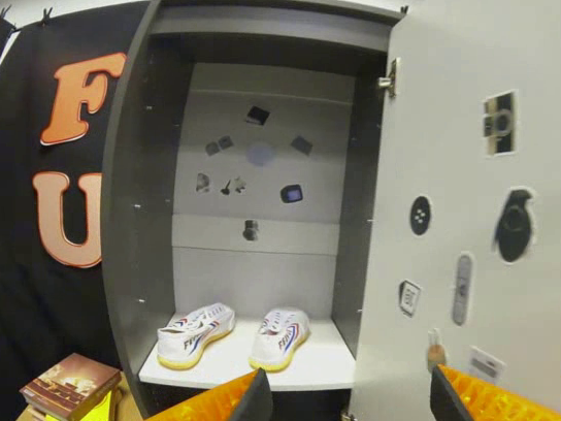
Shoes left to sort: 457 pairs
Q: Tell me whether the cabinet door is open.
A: Yes, it's open.
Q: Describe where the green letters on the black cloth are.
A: The letters on the black cloth are orange rather than green, and they are on the left side.
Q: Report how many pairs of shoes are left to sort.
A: 457 pairs
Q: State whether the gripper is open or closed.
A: The gripper is open, with its two orange fingers spread apart.
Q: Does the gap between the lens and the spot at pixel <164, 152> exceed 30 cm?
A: yes
